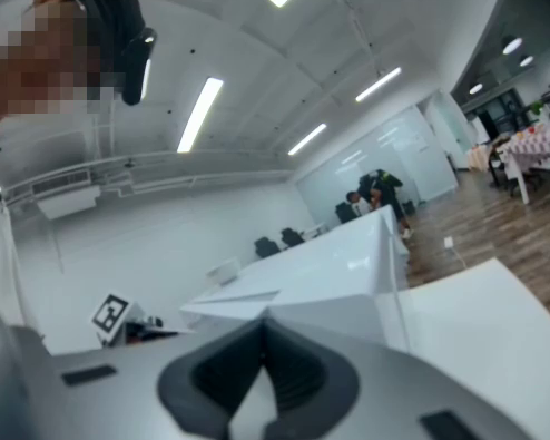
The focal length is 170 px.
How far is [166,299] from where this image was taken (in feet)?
7.605

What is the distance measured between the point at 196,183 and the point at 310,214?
3981 mm

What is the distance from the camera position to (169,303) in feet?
7.600

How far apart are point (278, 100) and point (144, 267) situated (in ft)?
15.007

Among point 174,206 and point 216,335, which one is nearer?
point 216,335

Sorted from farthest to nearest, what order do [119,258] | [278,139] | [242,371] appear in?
[278,139]
[119,258]
[242,371]

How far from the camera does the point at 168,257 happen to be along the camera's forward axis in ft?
8.731

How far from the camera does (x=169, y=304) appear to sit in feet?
7.574

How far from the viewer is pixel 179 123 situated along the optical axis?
2.751m

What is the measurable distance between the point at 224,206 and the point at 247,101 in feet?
7.981

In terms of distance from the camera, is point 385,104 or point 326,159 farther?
point 326,159

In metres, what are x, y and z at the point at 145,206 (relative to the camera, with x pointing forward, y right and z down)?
(2.760, -2.531, -0.317)

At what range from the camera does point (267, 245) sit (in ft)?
11.105

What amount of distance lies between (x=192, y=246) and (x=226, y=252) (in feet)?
2.450

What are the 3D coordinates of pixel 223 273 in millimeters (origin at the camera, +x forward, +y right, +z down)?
(364, -120, 124)

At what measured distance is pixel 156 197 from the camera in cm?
297.4

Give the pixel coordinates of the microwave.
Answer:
(325, 271)

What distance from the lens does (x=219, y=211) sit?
12.493 feet
